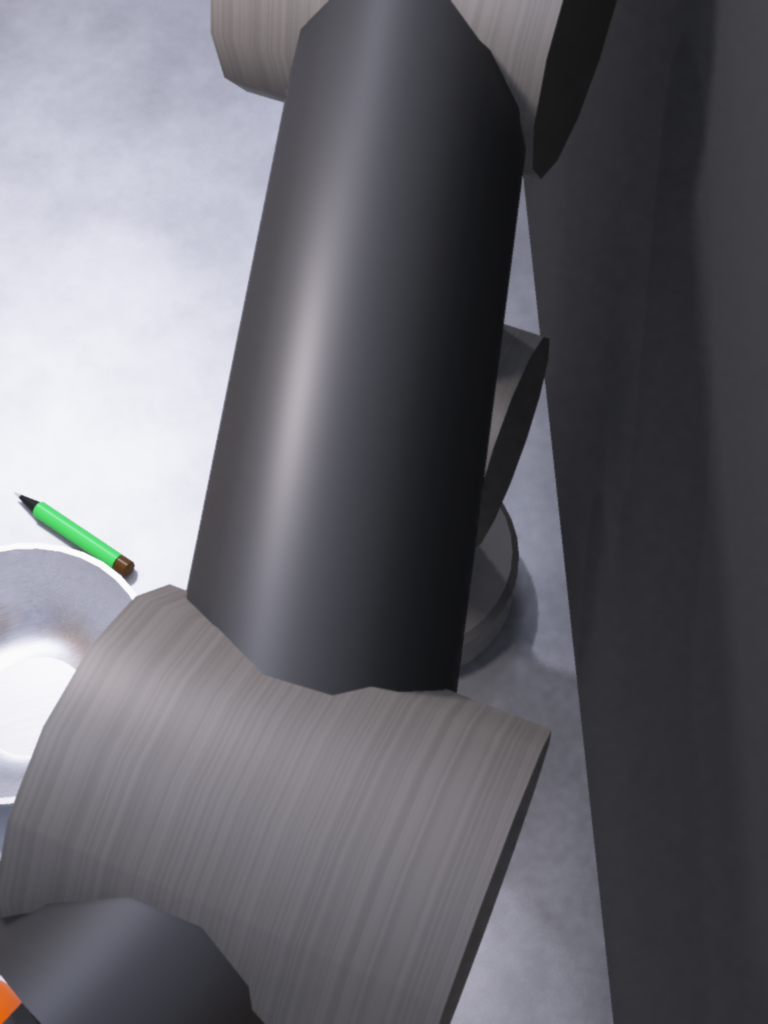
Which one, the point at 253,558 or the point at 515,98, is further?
the point at 515,98

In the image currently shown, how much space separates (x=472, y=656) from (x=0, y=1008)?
0.965 ft

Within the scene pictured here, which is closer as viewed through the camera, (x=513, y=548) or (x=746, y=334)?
(x=746, y=334)

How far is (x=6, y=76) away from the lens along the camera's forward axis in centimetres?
98.8

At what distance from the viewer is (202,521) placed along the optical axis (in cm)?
37.4

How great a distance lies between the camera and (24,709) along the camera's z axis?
735mm

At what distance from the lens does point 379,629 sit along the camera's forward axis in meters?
0.346

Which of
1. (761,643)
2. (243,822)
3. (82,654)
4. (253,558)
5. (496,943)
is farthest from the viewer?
(82,654)

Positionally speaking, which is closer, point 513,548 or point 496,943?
point 496,943

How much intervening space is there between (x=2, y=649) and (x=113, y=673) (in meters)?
0.444

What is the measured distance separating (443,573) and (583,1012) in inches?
14.93

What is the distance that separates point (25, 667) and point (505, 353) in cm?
33.1

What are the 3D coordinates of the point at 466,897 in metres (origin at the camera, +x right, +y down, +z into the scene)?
(0.018, 0.085, 0.304)

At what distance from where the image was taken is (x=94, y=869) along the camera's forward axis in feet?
1.050

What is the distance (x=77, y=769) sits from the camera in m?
0.322

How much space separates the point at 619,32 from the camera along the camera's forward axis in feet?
1.912

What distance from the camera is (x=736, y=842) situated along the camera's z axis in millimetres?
425

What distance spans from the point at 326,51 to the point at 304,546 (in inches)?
6.24

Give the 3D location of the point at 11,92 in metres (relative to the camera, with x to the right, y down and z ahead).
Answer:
(-0.266, -0.299, 0.980)

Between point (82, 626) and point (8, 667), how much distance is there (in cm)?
4.6

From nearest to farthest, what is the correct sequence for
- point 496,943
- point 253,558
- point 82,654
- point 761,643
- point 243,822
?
point 243,822 → point 253,558 → point 761,643 → point 496,943 → point 82,654

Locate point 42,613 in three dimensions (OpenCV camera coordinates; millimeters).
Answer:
(-187, 55, 751)

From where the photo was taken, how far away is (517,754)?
1.083 feet
